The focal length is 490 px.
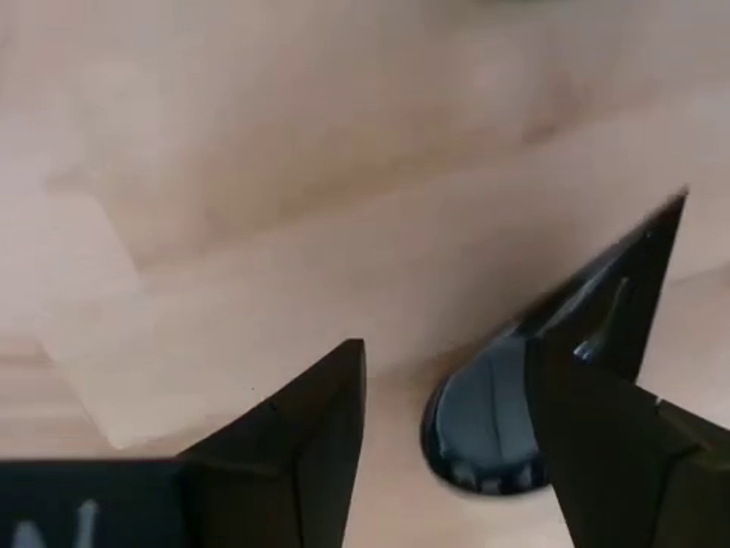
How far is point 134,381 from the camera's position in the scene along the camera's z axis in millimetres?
141

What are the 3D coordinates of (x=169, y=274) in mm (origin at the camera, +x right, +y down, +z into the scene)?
(-49, 0, 129)

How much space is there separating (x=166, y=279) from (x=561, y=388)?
9.9 cm

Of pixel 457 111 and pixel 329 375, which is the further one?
pixel 457 111

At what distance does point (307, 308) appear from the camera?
131 millimetres

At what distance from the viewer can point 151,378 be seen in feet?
0.461

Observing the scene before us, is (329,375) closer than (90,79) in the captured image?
Yes

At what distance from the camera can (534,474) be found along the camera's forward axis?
0.144m

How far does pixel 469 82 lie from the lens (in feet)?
0.359

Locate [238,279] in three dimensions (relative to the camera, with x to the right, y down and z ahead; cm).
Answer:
(-3.2, 0.1, 12.9)

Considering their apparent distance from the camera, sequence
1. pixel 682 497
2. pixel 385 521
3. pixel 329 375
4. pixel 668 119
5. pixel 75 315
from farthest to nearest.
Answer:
pixel 385 521 > pixel 75 315 > pixel 668 119 > pixel 329 375 > pixel 682 497

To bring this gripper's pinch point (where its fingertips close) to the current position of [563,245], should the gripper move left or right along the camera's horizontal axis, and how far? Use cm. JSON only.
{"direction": "right", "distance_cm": 3.1}

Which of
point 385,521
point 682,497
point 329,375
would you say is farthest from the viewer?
point 385,521

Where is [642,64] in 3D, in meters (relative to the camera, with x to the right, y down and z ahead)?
(0.062, -0.047, 0.106)

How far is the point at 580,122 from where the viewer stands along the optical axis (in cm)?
11.1

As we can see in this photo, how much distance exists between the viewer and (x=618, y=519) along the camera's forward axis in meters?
0.066

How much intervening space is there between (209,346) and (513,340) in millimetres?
82

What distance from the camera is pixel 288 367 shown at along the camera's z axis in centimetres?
13.7

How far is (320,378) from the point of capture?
0.084 metres

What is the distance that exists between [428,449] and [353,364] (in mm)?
69

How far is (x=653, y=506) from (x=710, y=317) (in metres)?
0.091

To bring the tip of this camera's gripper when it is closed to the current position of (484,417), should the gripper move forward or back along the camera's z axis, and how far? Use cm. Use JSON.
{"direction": "forward", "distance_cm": 3.0}

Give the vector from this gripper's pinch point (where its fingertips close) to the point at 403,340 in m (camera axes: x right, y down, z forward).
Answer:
(-0.008, -0.002, 0.025)

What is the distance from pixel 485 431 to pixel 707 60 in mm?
109

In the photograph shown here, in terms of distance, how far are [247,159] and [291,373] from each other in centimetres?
5.8

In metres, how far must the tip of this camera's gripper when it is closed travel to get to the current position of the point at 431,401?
0.034
